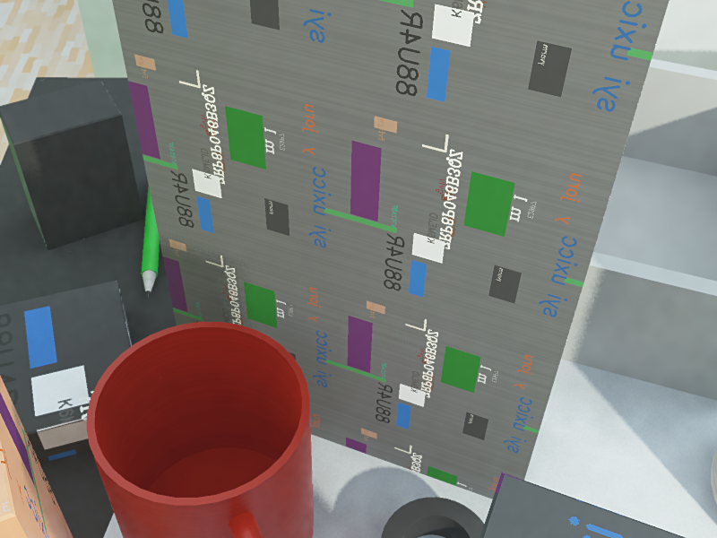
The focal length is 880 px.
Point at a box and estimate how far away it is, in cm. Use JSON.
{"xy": [73, 162], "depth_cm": 50.6}
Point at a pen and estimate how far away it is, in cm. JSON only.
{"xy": [150, 248], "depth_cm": 52.9}
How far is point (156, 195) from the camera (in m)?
0.367
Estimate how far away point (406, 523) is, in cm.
39.8
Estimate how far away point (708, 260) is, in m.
0.541
